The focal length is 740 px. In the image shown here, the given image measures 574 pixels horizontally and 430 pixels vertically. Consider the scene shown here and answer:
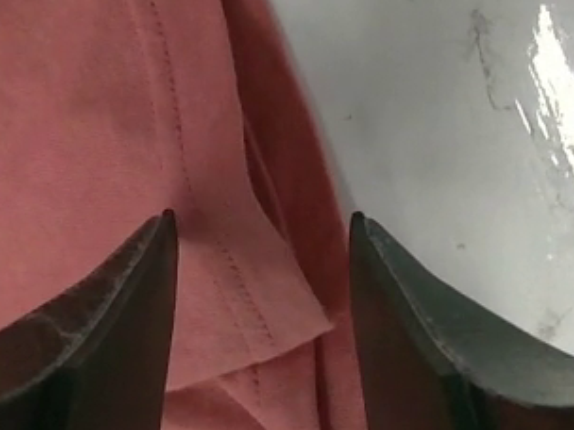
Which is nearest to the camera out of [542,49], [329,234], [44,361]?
[44,361]

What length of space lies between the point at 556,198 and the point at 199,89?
8.0cm

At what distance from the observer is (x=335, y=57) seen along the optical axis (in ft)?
0.52

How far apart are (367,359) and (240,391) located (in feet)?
0.23

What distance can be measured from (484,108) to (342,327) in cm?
6.0

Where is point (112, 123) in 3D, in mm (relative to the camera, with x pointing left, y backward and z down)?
(40, -166, -21)

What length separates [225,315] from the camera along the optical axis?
0.551 ft

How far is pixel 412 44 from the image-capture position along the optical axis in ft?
0.50

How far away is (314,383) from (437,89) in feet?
0.25

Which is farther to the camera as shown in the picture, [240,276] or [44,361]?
[240,276]

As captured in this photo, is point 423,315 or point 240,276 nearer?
point 423,315

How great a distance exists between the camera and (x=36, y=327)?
9.3cm

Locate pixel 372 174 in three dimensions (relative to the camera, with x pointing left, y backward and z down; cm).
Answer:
(-1.9, -16.6, -0.9)

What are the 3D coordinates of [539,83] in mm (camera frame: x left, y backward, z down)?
(-52, -151, -27)

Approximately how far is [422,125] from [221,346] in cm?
6.7

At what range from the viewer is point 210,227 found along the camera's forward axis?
16.5 cm

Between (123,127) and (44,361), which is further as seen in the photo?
(123,127)

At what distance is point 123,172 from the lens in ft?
0.56

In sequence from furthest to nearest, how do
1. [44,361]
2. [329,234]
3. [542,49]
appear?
[329,234]
[542,49]
[44,361]

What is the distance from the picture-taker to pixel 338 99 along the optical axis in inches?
6.33

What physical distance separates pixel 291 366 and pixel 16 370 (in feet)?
0.35

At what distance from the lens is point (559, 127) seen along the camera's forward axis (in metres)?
0.15

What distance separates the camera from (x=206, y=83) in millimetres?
158
